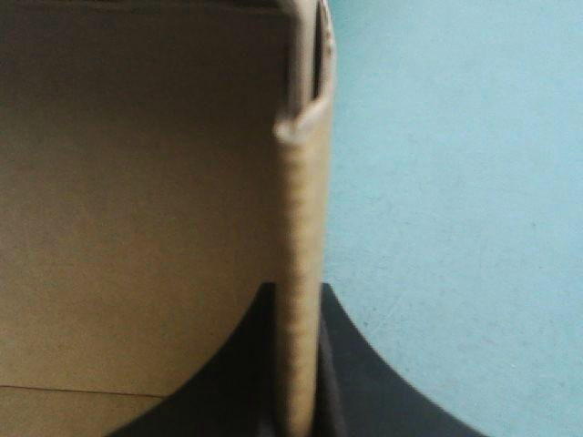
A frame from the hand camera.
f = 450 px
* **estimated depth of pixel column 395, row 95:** 0.30m
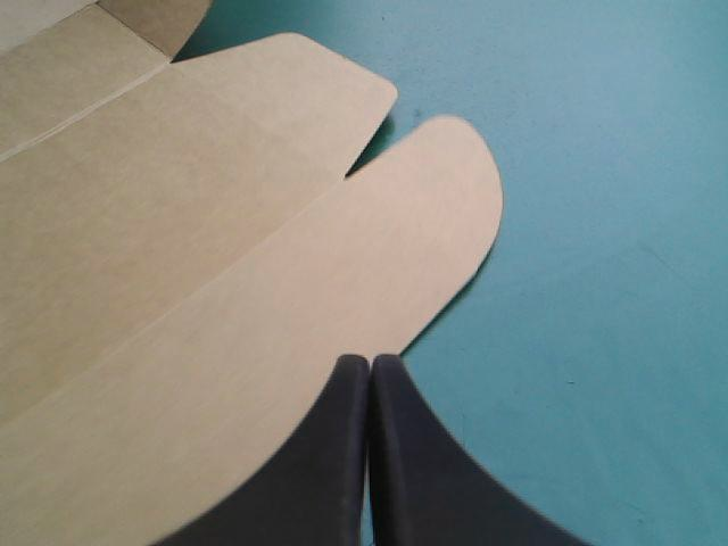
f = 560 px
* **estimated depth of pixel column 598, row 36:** 0.49m
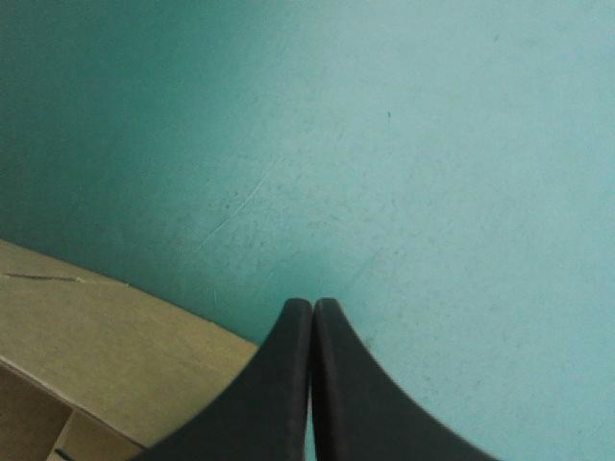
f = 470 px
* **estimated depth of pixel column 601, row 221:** 0.29m
